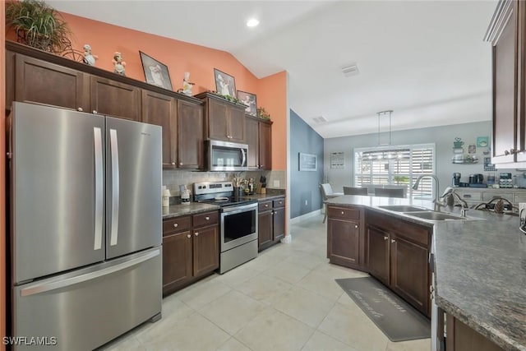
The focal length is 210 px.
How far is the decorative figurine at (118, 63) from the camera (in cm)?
225.4
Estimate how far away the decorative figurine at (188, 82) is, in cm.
292.2
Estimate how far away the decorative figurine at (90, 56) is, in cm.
200.8
